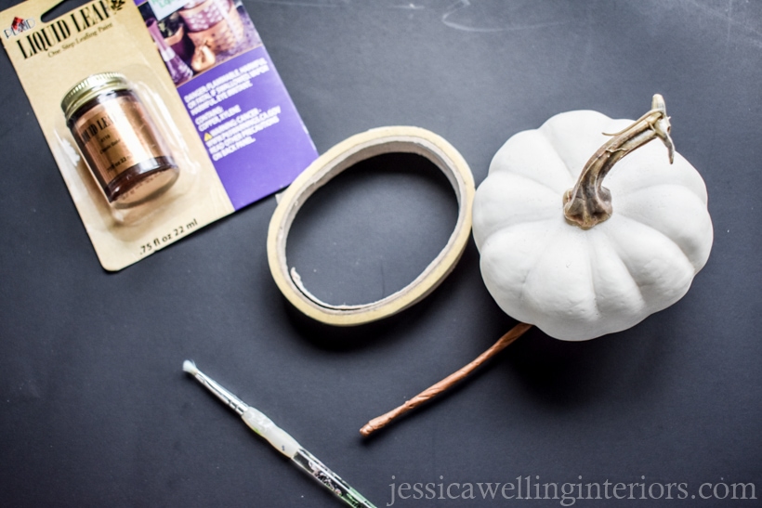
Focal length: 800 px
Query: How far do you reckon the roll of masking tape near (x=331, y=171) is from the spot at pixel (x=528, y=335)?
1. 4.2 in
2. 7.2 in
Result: 1
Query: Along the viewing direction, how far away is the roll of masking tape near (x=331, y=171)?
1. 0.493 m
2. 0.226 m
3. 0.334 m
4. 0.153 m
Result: 3
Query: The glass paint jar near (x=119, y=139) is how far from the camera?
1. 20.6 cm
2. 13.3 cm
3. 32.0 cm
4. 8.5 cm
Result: 3
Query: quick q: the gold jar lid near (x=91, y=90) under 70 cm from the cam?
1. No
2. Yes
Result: 2
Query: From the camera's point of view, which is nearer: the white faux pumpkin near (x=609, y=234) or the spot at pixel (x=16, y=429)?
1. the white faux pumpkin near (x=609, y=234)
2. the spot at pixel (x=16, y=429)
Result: 1
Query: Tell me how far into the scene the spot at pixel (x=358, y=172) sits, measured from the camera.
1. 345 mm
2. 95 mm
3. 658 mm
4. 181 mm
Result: 1
